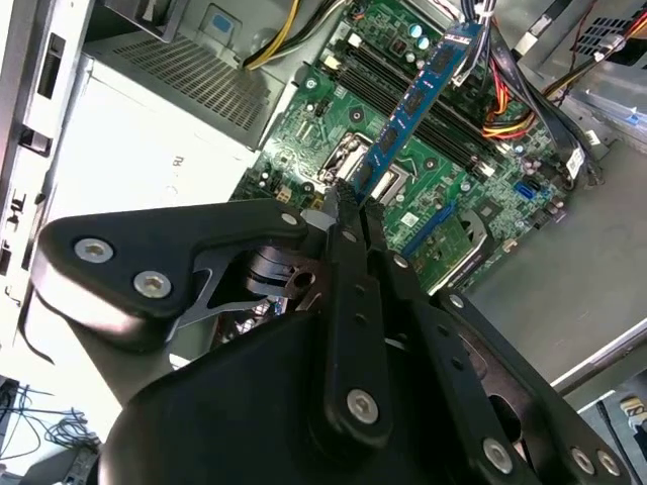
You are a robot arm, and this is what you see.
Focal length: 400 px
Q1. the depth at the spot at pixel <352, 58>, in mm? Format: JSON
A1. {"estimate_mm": 287}

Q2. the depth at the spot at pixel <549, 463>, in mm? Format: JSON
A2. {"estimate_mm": 80}

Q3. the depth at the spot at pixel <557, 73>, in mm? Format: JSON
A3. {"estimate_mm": 279}

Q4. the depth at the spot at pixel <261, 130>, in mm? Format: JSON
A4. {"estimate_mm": 213}

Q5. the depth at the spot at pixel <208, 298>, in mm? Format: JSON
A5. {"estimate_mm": 102}

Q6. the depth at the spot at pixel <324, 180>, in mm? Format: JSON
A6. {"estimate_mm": 342}

